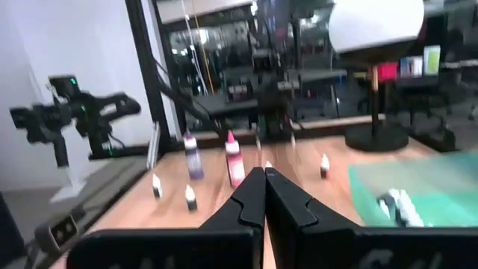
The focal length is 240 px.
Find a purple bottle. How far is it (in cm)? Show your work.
Pixel: (193, 156)
Edge pixels: (188, 131), (197, 178)
Apparent size = √((197 - 188)² + (178 - 131)²) = 48 px
Real size ≈ 11.7 cm
Depth = focal length × real size / apparent size = 240 × 11.7 / 48 = 58.5 cm
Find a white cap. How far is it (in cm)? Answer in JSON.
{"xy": [190, 194], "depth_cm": 46.2}
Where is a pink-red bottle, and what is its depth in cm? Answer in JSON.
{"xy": [233, 152], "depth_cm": 50.9}
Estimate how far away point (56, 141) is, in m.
0.696
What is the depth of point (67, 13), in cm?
206.1
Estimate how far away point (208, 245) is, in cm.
3.5
